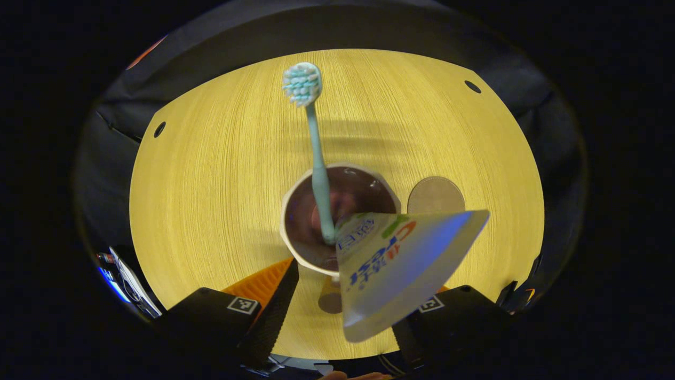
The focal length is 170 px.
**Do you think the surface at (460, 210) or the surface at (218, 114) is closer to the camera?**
surface at (460, 210)

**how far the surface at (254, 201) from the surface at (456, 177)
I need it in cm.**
31.9

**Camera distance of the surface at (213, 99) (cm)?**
27.0

